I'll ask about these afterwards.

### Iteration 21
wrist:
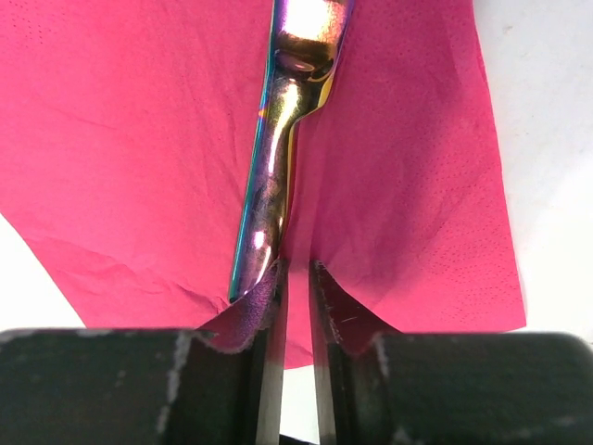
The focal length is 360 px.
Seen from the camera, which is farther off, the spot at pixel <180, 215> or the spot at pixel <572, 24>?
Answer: The spot at pixel <180, 215>, by depth.
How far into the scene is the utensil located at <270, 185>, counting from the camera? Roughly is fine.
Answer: Depth: 5 inches.
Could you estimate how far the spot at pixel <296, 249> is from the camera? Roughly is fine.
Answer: 6 inches, roughly.

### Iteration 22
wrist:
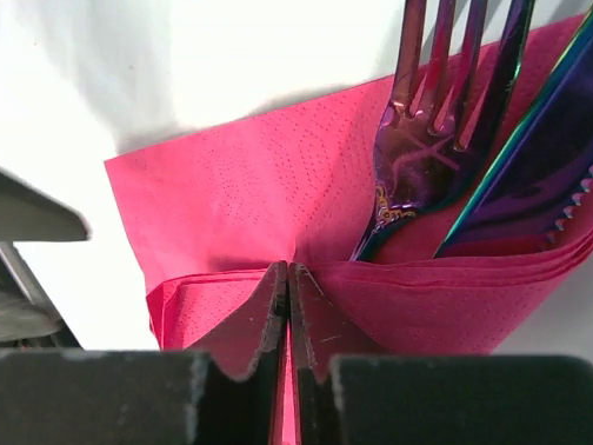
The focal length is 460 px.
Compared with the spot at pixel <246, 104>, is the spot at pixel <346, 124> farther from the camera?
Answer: nope
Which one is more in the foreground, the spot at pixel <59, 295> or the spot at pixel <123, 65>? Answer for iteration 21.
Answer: The spot at pixel <123, 65> is nearer the lens.
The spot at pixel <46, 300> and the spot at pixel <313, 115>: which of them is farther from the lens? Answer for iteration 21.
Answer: The spot at pixel <46, 300>, I'd say.
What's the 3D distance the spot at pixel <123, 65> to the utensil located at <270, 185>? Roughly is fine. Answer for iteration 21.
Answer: 2 inches or so.
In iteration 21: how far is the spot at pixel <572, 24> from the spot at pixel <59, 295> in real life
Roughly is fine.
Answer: It comes to 10 inches.
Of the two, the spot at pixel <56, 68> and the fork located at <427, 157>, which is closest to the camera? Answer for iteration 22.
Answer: The fork located at <427, 157> is nearer.
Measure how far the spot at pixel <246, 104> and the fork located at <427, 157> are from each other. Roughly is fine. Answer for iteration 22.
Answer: Around 3 inches.
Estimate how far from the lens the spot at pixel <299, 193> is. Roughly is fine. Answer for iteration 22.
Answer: The spot at pixel <299, 193> sits about 6 inches away.
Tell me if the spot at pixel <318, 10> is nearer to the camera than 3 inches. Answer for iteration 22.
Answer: nope
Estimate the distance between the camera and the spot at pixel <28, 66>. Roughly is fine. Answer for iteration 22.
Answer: Somewhere near 10 inches.
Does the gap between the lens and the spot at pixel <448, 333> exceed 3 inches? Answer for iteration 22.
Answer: yep
